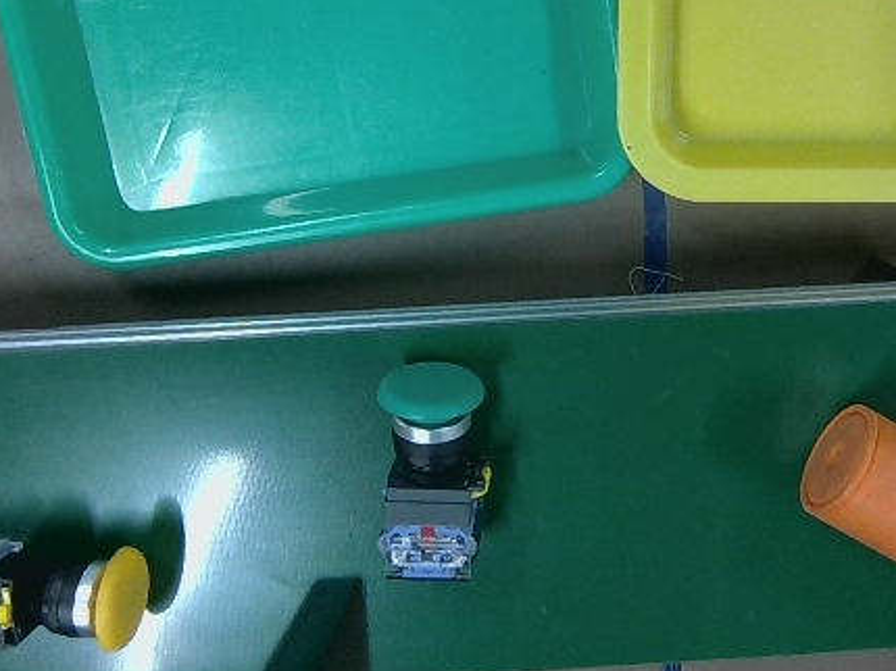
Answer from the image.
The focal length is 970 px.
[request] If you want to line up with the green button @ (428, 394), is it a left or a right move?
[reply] Left.
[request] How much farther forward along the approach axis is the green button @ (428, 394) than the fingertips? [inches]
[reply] 7.9 inches.
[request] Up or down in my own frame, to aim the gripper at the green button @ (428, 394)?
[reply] Down.
